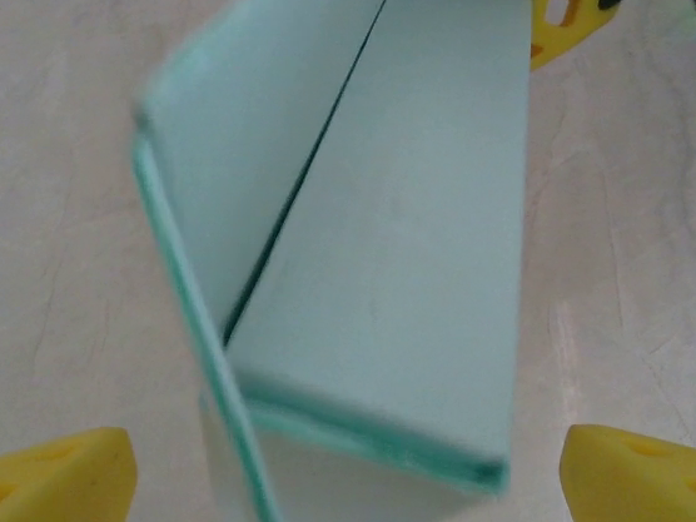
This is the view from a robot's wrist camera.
**Depth of the box located at (374,278) from the viewer? (Unit: centimetres) No need to be exact. Don't use digits.**
Seven centimetres.

**distance from camera to the point at (553,203)? (Unit: centimetres) No need to be exact. Don't use digits.**
Twenty-nine centimetres.

**What margin of depth does the point at (571,229) have over the point at (591,482)? (Unit: centimetres) No need to be exact. Don't use digits.**
Twenty centimetres.

**How far back from the lens is the point at (102,501)? (Unit: centimetres) No need to be exact. Don't use digits.**
Eight centimetres.

**what depth is the point at (477,383) at
(Unit: centimetres) No need to be exact. Don't use digits.**
Seven centimetres.

**Depth estimate for the point at (110,495), please. (Unit: centimetres) No need to be exact. Don't use digits.**
Eight centimetres.

**Say how far the point at (110,495) is from the box located at (374,278). (Unit: centimetres) No need to be exact. Don't use digits.**
Six centimetres.

**Now find how far the point at (571,229) is from the point at (102,501). (Unit: centimetres) No need to be exact. Don't use digits.**
Twenty-seven centimetres.

